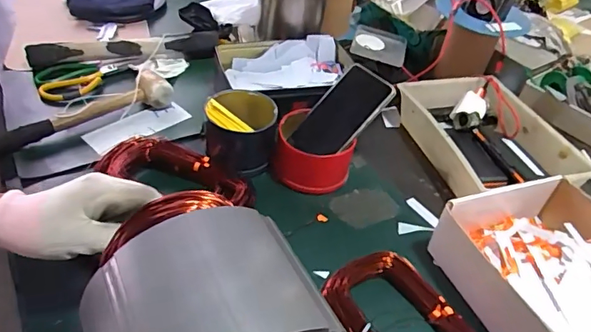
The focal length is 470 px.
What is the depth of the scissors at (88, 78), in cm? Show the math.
Opposite edges: (34, 83), (131, 63)
Real span across the view ≈ 16.4 cm
Span in the image = sqrt((131 - 34)^2 + (83 - 63)^2) = 99 px
Distance from the camera = focal length * real span / span in the image = 470 * 16.4 / 99 = 77.9 cm
